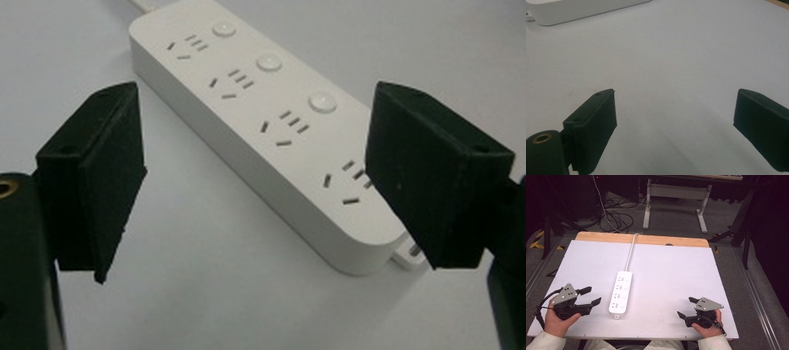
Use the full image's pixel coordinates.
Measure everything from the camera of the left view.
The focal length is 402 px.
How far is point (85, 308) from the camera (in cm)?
17.5
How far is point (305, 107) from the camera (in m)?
0.216
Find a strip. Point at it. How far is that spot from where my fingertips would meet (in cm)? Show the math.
Where the fingertips would meet: pixel (264, 136), depth ≈ 11.2 cm
Strip: pixel (272, 120), depth ≈ 20.9 cm
Ahead = object depth − fingertip depth = 20.9 − 11.2 = 9.7 cm
Right of the fingertips ≈ 1.3 cm
Down from the fingertips ≈ -0.6 cm
Distance = √(ahead² + right² + down²) = √(9.7² + 1.3² + (-0.6)²) = 9.8 cm
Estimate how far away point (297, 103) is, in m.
0.217
